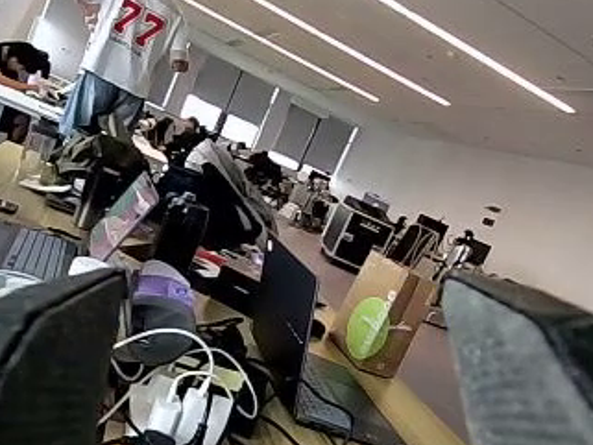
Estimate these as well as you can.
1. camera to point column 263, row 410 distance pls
About 88.8 centimetres.
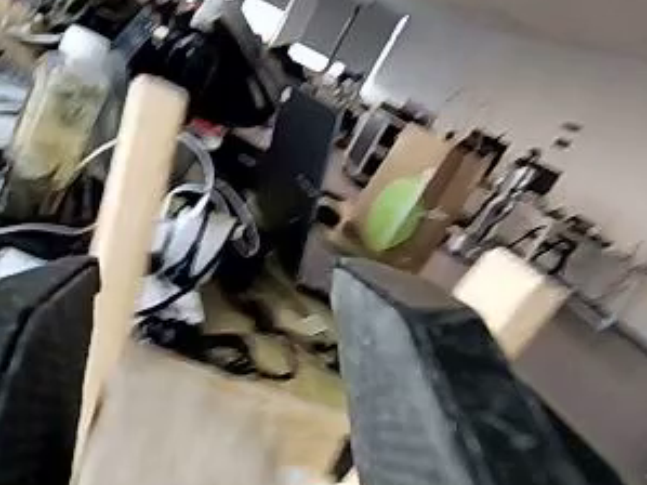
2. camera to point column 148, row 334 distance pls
About 58.1 centimetres.
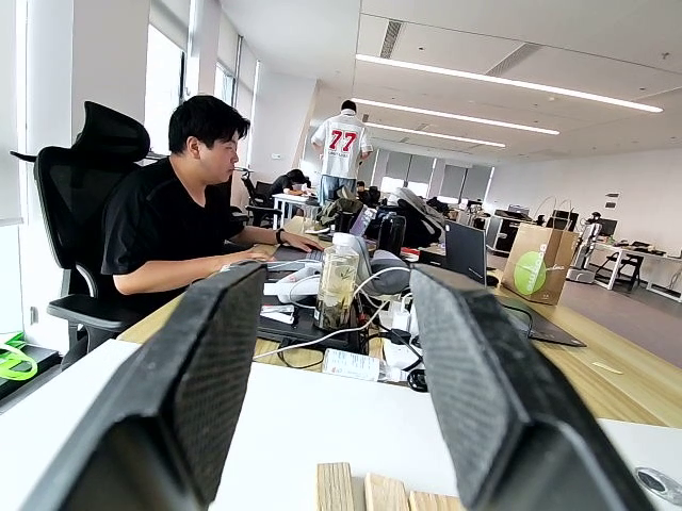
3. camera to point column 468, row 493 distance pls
About 6.3 centimetres.
